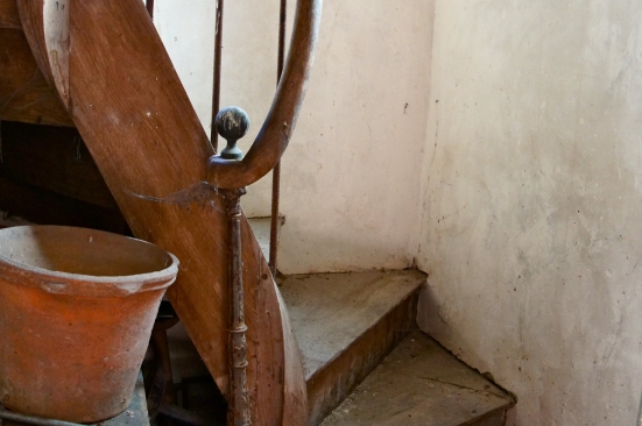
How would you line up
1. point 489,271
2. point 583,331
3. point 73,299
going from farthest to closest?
point 489,271, point 583,331, point 73,299

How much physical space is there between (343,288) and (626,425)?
112 cm

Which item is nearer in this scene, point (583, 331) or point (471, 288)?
point (583, 331)

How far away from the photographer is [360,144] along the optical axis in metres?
2.73

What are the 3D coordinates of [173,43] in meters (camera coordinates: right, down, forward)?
(-0.56, -0.64, 2.39)

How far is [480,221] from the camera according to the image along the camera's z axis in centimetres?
245

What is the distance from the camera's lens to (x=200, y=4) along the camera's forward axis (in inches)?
94.4

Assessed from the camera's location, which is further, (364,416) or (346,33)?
(346,33)

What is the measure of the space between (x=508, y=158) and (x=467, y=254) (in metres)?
0.44

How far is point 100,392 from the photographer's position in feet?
4.42

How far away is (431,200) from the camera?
277cm

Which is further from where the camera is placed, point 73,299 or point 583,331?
point 583,331

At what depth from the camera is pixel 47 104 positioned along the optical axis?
1.45 metres

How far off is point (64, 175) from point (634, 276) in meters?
1.66

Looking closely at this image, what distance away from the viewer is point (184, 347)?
243 centimetres

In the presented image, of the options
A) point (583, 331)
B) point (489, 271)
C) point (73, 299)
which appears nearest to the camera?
point (73, 299)

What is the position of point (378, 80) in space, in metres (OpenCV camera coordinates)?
(0.24, -0.56, 2.69)

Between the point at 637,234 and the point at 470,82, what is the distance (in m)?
0.93

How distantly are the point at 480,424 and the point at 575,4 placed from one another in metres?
1.41

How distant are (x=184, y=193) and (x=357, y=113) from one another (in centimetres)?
132

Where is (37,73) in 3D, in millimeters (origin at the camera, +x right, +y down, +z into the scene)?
(-641, -315, 1417)

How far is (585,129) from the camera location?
1963mm

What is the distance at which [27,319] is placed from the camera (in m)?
1.26
